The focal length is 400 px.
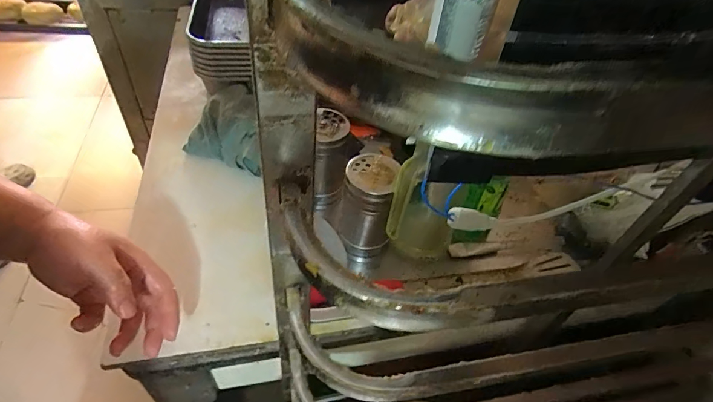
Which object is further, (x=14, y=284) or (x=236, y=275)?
(x=14, y=284)

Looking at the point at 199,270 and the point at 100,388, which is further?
the point at 100,388

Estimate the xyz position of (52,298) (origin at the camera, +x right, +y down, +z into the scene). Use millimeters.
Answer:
(-993, 318, 1301)

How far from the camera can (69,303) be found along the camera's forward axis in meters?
1.329

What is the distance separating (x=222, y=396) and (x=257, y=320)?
5.15 inches

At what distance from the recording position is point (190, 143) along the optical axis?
1.835 ft

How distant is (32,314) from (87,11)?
975 mm

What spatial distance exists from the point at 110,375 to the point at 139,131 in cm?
81.4

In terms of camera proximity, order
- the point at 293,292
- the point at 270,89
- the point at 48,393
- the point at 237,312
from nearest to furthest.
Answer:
1. the point at 270,89
2. the point at 293,292
3. the point at 237,312
4. the point at 48,393

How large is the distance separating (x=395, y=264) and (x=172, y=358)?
0.810ft

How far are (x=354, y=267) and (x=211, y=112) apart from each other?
312mm

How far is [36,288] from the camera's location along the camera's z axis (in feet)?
4.200

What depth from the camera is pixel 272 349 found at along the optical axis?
40.2 centimetres

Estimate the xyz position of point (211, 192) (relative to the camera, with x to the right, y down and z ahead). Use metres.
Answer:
(-0.190, -0.012, 0.521)

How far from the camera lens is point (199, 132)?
0.559 meters

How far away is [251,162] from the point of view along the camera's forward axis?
20.94 inches

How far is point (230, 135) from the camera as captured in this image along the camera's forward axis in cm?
54.6

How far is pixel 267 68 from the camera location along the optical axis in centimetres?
14.9

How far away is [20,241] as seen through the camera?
0.326m

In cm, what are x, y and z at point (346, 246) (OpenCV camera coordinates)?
(-1.2, 5.3, 46.9)

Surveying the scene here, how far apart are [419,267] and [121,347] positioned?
0.302 metres

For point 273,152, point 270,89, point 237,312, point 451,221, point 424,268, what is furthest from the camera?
point 424,268

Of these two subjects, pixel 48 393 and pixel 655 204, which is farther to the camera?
pixel 48 393
